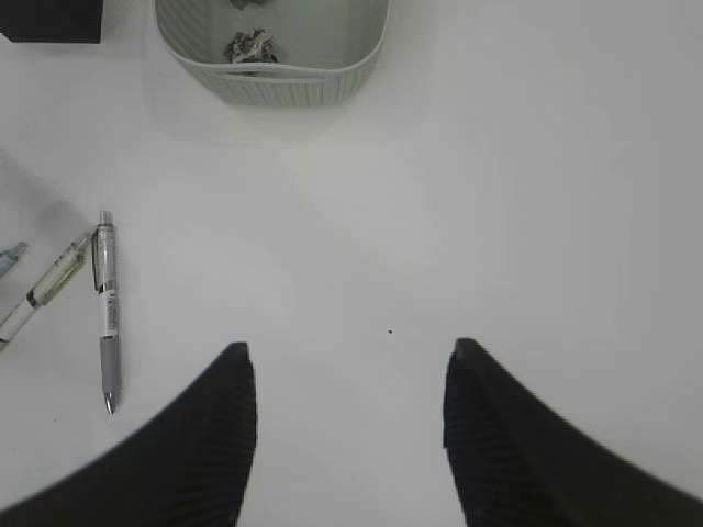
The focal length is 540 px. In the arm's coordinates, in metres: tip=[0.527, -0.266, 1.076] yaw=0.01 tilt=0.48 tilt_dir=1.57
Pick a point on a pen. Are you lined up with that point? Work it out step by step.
Pen: at (103, 238)
Going straight down, the gripper lands at: (340, 297)
Error right in the picture ≈ -0.178 m
Error up in the picture ≈ 0.047 m
Picture right, in the arm's axes = (cos(yaw), sin(yaw)) = (cos(0.01), sin(0.01)) = (1.000, 0.010)
Picture up, in the arm's axes = (-sin(yaw), cos(yaw)) = (-0.010, 1.000)
Move = error right × picture right + error up × picture up = -0.178 × (1.000, 0.010) + 0.047 × (-0.010, 1.000) = (-0.178, 0.045) m
Target = tip + move = (0.527, -0.266) + (-0.178, 0.045) = (0.349, -0.221) m
Length of the move = √((-0.178)² + 0.045²) = 0.184 m
Lined up (within 0.02 m)? 0.184 ≥ 0.02, so no
